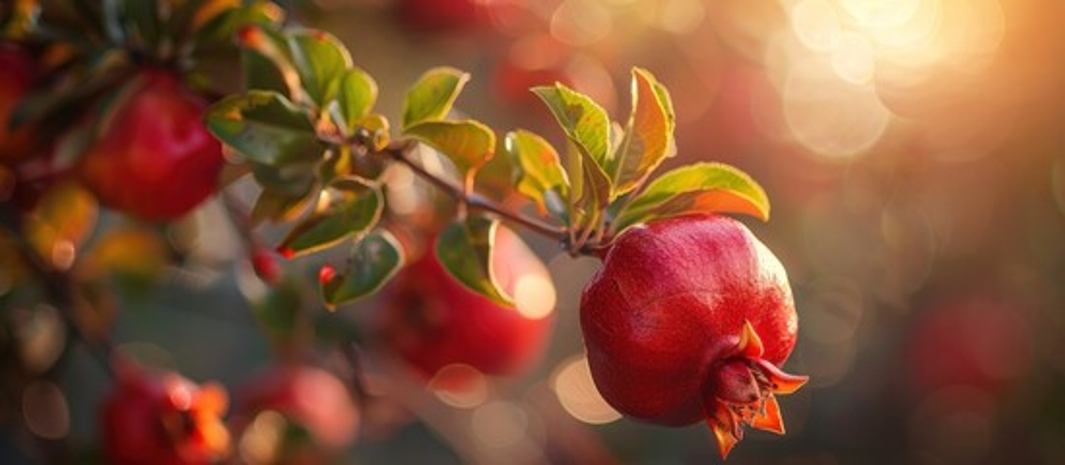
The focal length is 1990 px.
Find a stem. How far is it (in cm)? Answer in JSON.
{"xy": [474, 196], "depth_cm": 78.6}
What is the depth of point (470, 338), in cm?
108.0
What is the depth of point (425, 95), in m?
0.790
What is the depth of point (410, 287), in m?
1.078
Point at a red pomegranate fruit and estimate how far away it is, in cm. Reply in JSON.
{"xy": [691, 326], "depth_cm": 67.4}
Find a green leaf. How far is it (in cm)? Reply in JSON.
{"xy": [697, 194], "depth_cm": 72.6}
